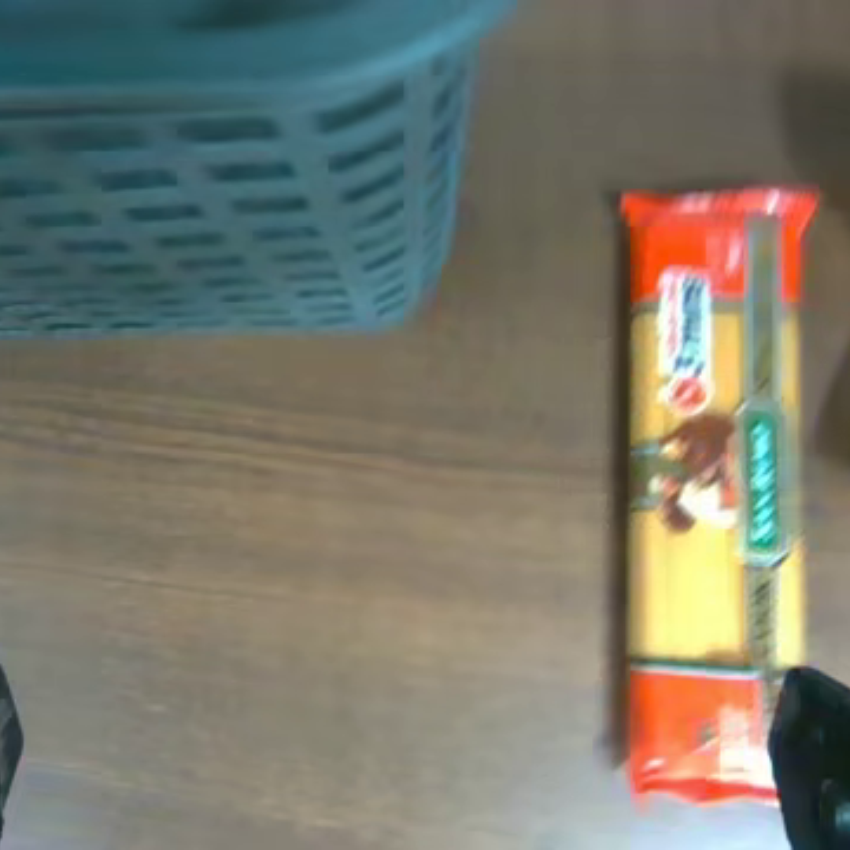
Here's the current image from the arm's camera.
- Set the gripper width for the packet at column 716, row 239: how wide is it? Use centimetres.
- approximately 7.7 centimetres
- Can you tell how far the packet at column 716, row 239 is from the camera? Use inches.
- approximately 15.8 inches
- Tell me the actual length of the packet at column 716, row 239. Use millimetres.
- approximately 301 millimetres
